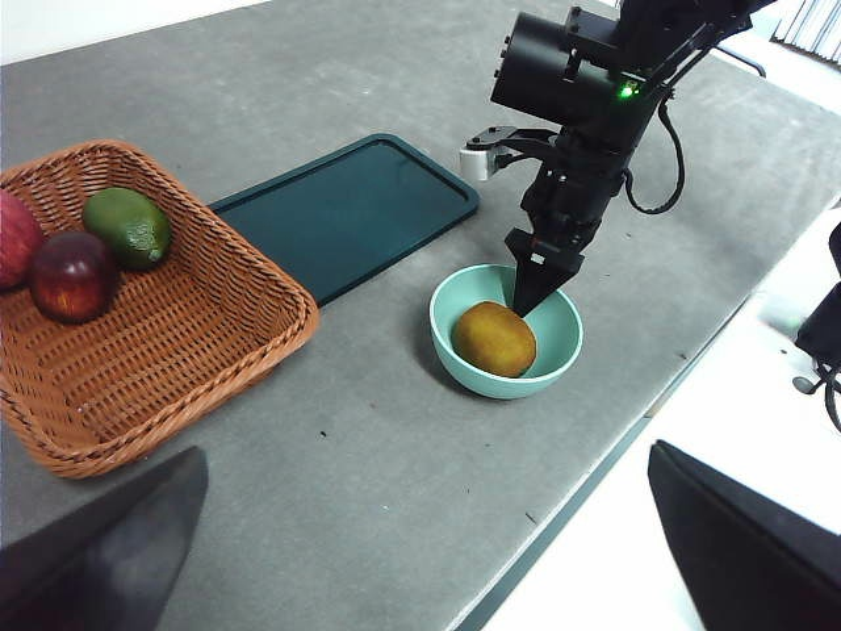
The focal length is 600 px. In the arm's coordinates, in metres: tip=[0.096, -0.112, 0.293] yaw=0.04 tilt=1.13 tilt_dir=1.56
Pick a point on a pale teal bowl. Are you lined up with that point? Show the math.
Pale teal bowl: pixel (553, 321)
Spot straight below the gripper: below the picture
Gap right in the picture ≈ 0.125 m
Gap up in the picture ≈ 0.277 m
Picture right, in the arm's axes = (cos(yaw), sin(yaw)) = (cos(0.04), sin(0.04)) = (0.999, 0.040)
Picture up, in the arm's axes = (-sin(yaw), cos(yaw)) = (-0.040, 0.999)
Move = gap right × picture right + gap up × picture up = 0.125 × (0.999, 0.040) + 0.277 × (-0.040, 0.999) = (0.114, 0.282) m
New position = tip + move = (0.096, -0.112) + (0.114, 0.282) = (0.210, 0.170) m
Distance to move = √(0.114² + 0.282²) = 0.304 m
Lined up (within 0.02 m)? 0.304 ≥ 0.02, so no
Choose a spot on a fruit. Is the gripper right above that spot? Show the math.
Fruit: pixel (121, 216)
Spot straight below the gripper: below the picture
Gap right in the picture ≈ -0.224 m
Gap up in the picture ≈ 0.319 m
Picture right, in the arm's axes = (cos(yaw), sin(yaw)) = (cos(0.04), sin(0.04)) = (0.999, 0.040)
Picture up, in the arm's axes = (-sin(yaw), cos(yaw)) = (-0.040, 0.999)
Move = gap right × picture right + gap up × picture up = -0.224 × (0.999, 0.040) + 0.319 × (-0.040, 0.999) = (-0.237, 0.310) m
New position = tip + move = (0.096, -0.112) + (-0.237, 0.310) = (-0.141, 0.198) m
Distance to move = √((-0.237)² + 0.310²) = 0.390 m
Lined up (within 0.02 m)? 0.390 ≥ 0.02, so no
